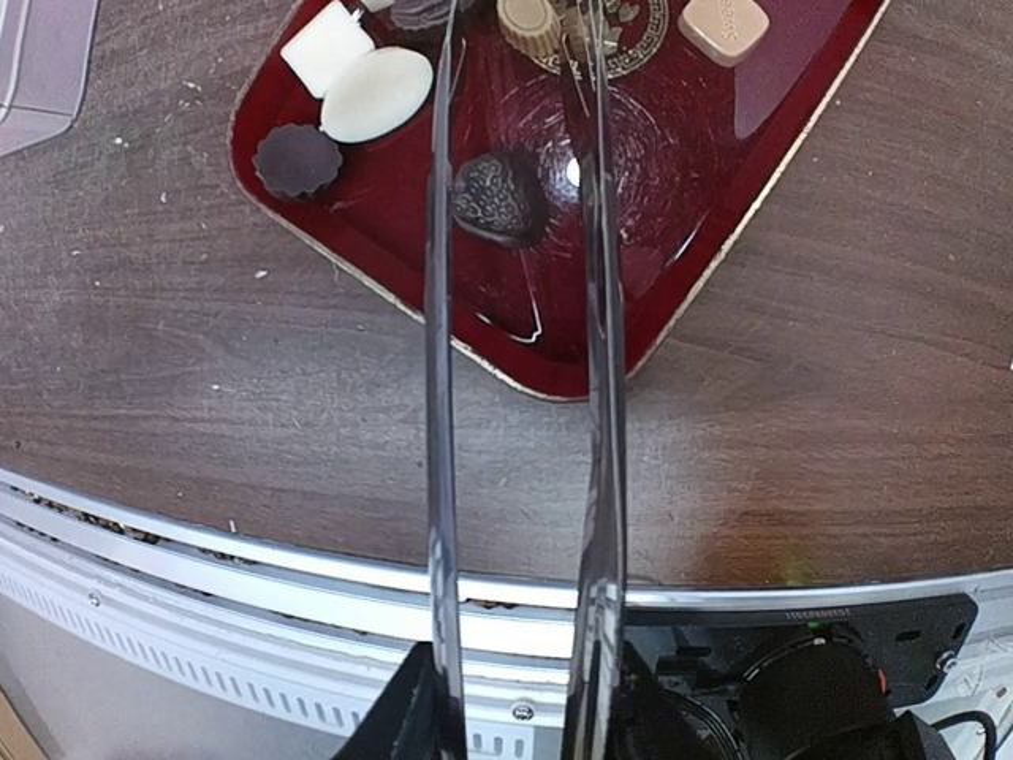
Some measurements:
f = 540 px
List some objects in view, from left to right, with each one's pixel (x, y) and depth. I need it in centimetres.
1. dark chocolate candy: [293, 162], 15.7 cm
2. white square chocolate: [331, 41], 14.9 cm
3. white oval chocolate: [385, 87], 15.2 cm
4. dark chocolate candy: [497, 197], 15.6 cm
5. red tray: [698, 144], 16.1 cm

